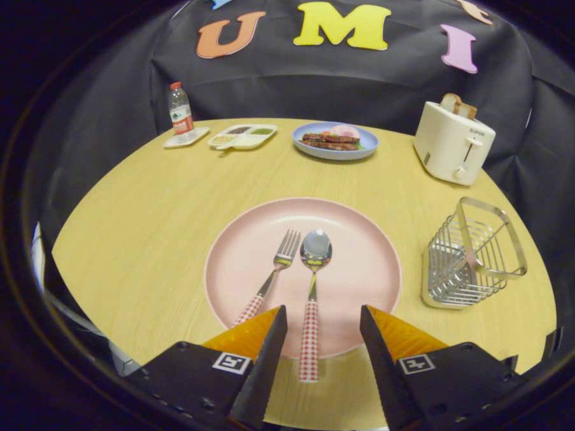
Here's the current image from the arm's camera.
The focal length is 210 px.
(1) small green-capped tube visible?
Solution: No.
(2) Is it more than 11 cm from the camera to the plate located at column 364, row 240? Write "missing" for anything that's not in the picture.
Solution: Yes.
(3) Range to the spoon located at column 313, row 284? Tell me briefly. Write "missing" for anything that's not in the picture.
Solution: Estimated at 19.7 cm.
(4) The holder located at column 473, row 256 — depth? Answer in a sentence. Write "missing" for anything that's not in the picture.
Solution: I'd estimate 10.4 cm.
(5) How much distance separates the camera from the surface at column 212, row 274? Answer in a sentence.
Solution: The surface at column 212, row 274 sits about 19.7 cm away.
